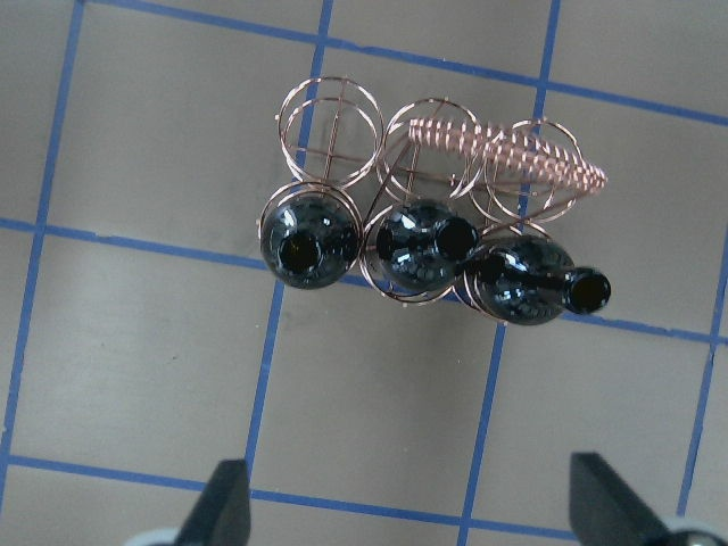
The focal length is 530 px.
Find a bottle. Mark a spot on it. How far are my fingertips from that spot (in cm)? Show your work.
Where the fingertips would meet: at (406, 467), depth: about 16.0 cm
Bottle: at (524, 281), depth: about 37.9 cm
Ahead = object depth - fingertip depth = 37.9 - 16.0 = 21.9 cm
Right of the fingertips: about 10.0 cm
Down from the fingertips: about -5.1 cm
Total distance = sqrt(ahead^2 + right^2 + down^2) = sqrt(21.9^2 + 10.0^2 + (-5.1)^2) = 24.6 cm
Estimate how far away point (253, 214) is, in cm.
53.7
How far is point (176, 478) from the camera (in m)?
0.54
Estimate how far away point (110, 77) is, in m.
0.52
